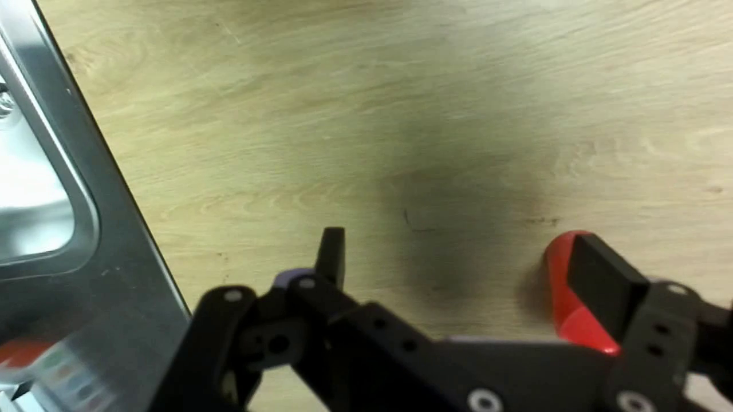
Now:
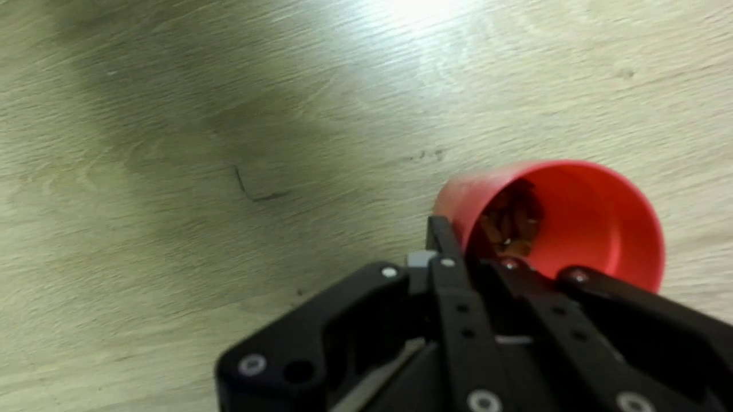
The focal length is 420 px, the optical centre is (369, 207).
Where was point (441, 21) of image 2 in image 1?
[581, 135]
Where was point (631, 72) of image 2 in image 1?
[720, 189]
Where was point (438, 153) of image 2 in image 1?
[554, 221]
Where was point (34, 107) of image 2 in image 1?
[268, 152]
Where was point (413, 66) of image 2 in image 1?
[550, 162]
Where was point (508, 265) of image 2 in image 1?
on the gripper
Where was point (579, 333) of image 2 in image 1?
on the gripper
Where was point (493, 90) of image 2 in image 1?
[608, 187]
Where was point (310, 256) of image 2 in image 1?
[446, 269]
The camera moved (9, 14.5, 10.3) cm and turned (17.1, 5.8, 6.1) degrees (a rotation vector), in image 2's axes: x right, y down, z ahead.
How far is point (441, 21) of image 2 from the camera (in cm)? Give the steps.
Match in image 1: (581, 135)
Lens distortion: small
Without the rotation = (581, 135) rotated by (-17.1, -5.8, -6.1) degrees = (526, 243)
Shift in y = 243 − 21 = 222 px
Pixels from centre = 243 − 207 = 36 px
Depth = (focal length × move down − pixels from centre × move ahead) / shift = (420 × 14.5 − 36 × 10.3) / 222 = (6090 − 370.8) / 222 = 5719.2 / 222 = 25.8 cm
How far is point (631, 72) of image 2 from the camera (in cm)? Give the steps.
Match in image 1: (720, 189)
Lens distortion: small
Without the rotation = (720, 189) rotated by (-17.1, -5.8, -6.1) degrees = (662, 279)
Shift in y = 279 − 72 = 207 px
Pixels from centre = 279 − 207 = 72 px
Depth = (focal length × move down − pixels from centre × move ahead) / shift = (420 × 14.5 − 72 × 10.3) / 207 = (6090 − 741.6) / 207 = 5348.4 / 207 = 25.8 cm
